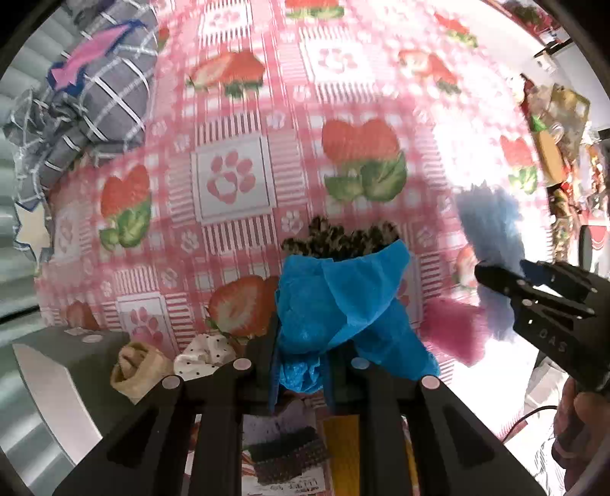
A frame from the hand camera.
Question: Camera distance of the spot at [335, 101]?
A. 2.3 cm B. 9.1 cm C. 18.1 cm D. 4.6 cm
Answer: C

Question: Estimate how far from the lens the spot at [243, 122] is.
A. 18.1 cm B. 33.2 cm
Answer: A

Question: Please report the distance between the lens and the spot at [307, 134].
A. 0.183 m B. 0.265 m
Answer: A

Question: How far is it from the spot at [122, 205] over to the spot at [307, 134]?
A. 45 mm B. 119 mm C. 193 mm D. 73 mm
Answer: C

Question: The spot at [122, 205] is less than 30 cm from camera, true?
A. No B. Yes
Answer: B

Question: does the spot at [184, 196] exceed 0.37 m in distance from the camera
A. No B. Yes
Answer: A

